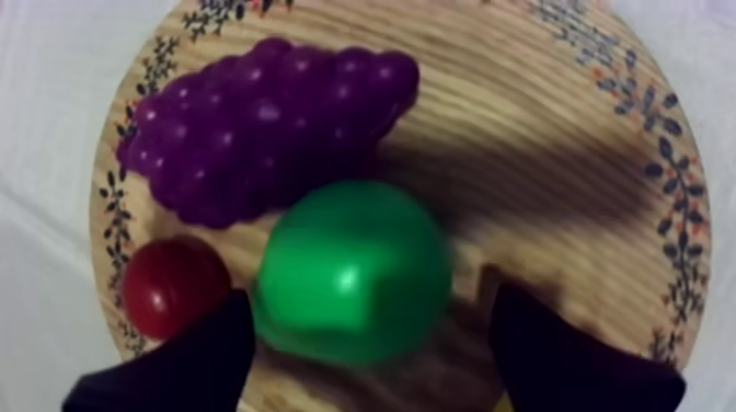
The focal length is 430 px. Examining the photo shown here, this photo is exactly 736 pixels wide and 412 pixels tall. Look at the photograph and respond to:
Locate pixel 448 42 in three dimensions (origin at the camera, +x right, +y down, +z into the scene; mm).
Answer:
(34, -71, 167)

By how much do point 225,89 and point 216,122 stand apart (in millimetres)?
12

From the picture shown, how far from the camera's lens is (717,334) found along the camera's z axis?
152 mm

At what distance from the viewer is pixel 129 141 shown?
20.3 cm

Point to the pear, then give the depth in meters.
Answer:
(352,273), 0.125 meters

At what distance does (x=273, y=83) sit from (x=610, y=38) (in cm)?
13.6

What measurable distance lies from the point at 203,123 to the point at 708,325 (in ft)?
0.805

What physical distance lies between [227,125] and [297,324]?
7.3cm

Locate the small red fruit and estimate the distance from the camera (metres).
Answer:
[173,287], 0.173 metres

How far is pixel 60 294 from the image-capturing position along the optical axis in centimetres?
25.8

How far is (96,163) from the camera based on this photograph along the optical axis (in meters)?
0.212

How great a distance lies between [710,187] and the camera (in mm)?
148

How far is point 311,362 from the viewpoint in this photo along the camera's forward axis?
0.674ft

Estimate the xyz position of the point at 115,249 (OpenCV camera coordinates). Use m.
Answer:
(-0.149, 0.024, 0.218)

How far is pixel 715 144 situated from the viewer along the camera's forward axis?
14.5 centimetres

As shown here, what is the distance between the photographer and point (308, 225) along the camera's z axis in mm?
133

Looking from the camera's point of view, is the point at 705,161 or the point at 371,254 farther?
the point at 705,161

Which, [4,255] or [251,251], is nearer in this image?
[251,251]

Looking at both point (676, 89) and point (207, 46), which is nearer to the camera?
point (676, 89)
